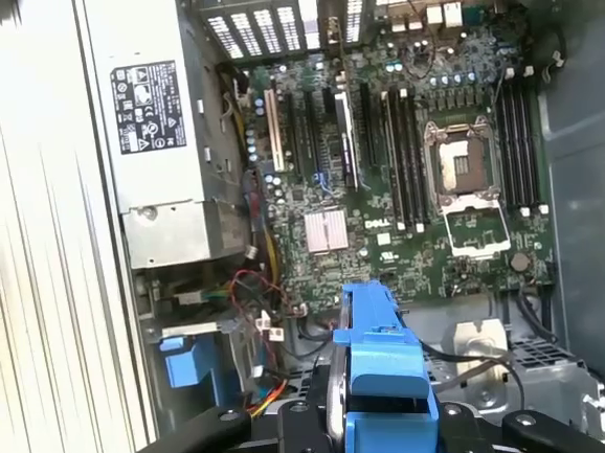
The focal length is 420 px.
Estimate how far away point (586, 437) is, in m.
0.10
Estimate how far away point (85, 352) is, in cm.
49.8
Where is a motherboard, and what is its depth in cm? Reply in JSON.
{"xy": [394, 146], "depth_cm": 45.3}
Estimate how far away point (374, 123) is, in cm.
45.4
